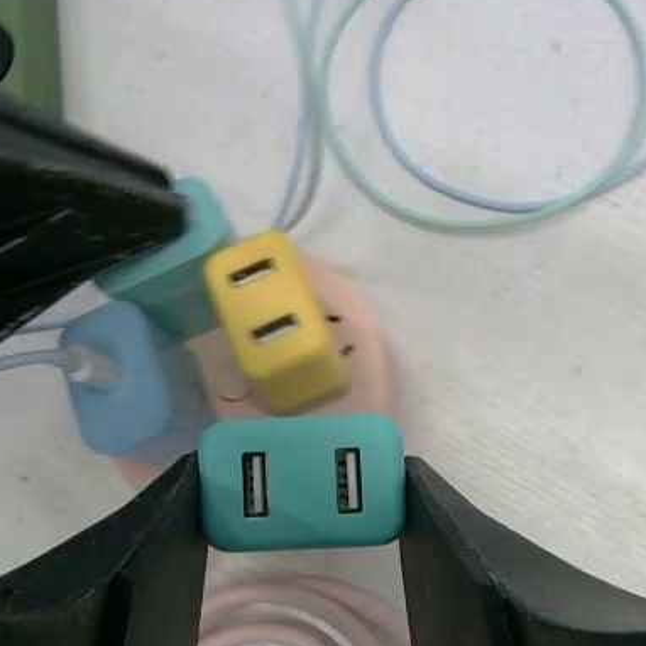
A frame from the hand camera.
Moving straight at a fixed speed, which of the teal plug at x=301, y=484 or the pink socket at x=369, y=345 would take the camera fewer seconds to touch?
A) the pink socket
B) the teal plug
B
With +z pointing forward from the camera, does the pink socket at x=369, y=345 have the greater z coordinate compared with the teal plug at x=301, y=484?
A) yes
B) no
A
